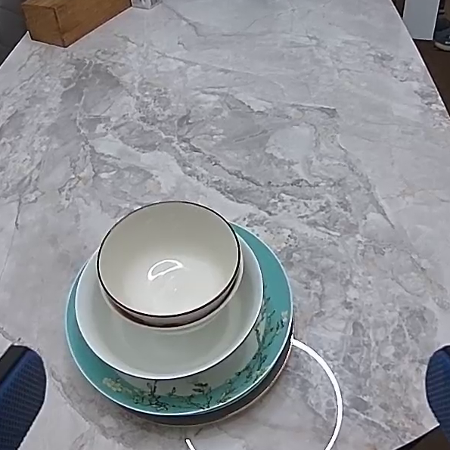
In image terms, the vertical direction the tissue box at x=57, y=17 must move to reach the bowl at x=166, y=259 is down.
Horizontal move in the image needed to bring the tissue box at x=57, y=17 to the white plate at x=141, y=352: right.
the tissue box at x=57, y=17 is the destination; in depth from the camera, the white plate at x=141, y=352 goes farther
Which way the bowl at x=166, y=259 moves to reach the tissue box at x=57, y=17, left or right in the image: left.
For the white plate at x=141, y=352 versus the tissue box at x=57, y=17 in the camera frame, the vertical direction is down.
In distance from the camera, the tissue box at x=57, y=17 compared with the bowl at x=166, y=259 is farther.
